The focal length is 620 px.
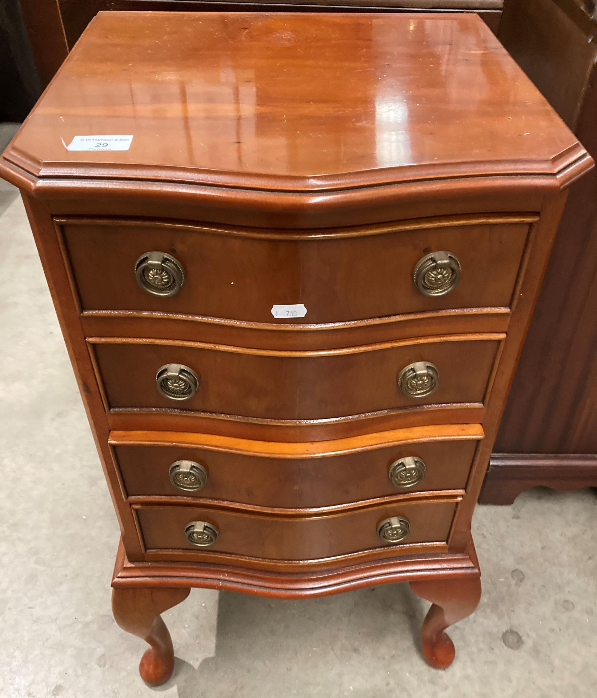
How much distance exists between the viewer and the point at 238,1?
1.01m

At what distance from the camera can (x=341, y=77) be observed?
2.53 ft

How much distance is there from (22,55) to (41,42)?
194cm

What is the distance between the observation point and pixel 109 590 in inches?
52.7

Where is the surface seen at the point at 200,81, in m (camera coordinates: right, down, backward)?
(-0.12, -0.33, -0.75)

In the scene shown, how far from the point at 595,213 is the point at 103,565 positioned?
4.02ft

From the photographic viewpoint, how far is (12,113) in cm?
292

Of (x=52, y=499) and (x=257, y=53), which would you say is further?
(x=52, y=499)

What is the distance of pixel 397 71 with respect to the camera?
2.57ft

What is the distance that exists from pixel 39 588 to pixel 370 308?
42.0 inches

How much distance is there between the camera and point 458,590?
41.0 inches

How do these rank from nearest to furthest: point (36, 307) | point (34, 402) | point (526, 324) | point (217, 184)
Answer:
1. point (217, 184)
2. point (526, 324)
3. point (34, 402)
4. point (36, 307)

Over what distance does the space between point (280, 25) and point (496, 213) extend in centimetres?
49

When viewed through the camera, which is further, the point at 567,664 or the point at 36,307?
the point at 36,307

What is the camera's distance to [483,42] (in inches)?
33.5

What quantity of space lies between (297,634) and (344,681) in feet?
0.42

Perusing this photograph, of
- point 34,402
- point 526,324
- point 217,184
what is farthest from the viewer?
point 34,402

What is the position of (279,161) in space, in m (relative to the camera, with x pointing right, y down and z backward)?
(-0.02, -0.18, -0.61)

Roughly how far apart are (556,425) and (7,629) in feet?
4.08

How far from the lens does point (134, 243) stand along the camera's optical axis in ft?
2.12

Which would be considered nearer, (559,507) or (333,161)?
(333,161)

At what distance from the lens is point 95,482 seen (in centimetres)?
156

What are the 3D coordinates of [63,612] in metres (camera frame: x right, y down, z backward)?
(-0.49, 0.55, -1.30)
